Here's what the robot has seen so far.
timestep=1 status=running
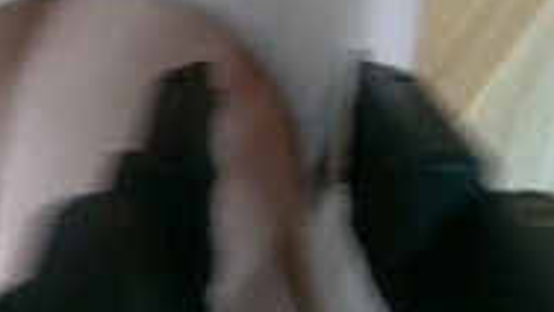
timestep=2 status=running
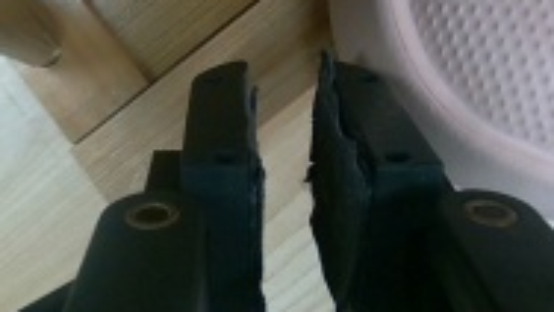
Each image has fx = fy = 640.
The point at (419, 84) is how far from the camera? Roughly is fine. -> 0.12 metres
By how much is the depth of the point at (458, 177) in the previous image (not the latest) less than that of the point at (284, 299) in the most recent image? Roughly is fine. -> 0.24 metres
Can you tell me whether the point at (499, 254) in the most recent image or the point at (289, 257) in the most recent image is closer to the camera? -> the point at (499, 254) in the most recent image
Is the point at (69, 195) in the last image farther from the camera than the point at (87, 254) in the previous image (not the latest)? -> yes
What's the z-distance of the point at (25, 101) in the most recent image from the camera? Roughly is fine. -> 0.31 metres
